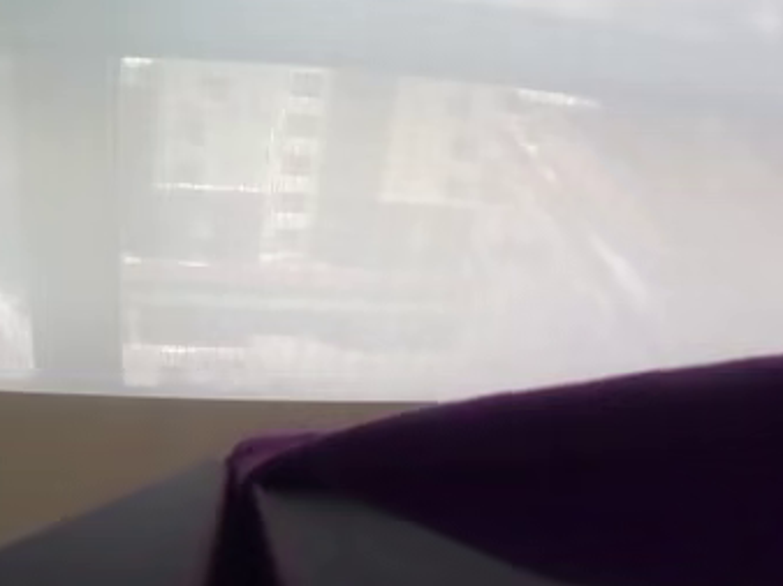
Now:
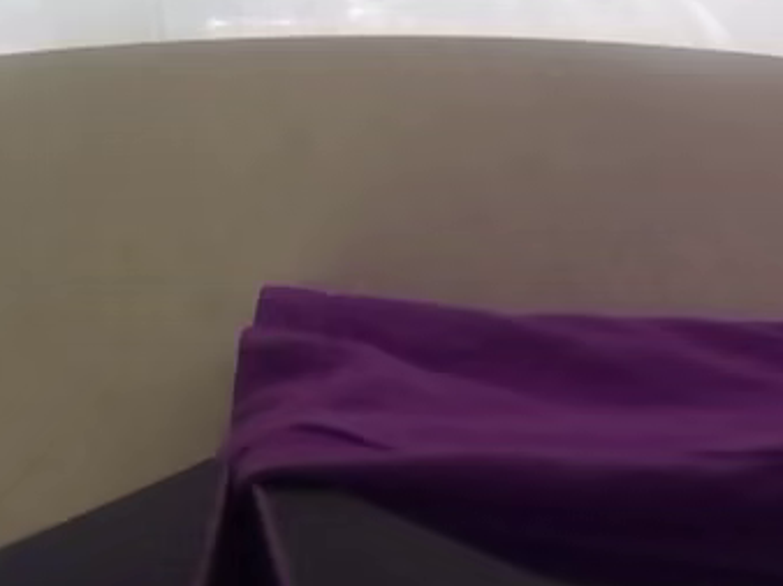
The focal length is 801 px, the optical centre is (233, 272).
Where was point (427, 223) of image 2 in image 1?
hidden
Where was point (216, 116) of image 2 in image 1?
[190, 456]
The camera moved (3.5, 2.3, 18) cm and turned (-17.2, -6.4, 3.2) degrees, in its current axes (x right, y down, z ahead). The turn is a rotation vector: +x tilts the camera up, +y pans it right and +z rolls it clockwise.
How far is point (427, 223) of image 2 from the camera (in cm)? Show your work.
In image 1: hidden, so can't triangulate
Depth ≈ 24.8 cm
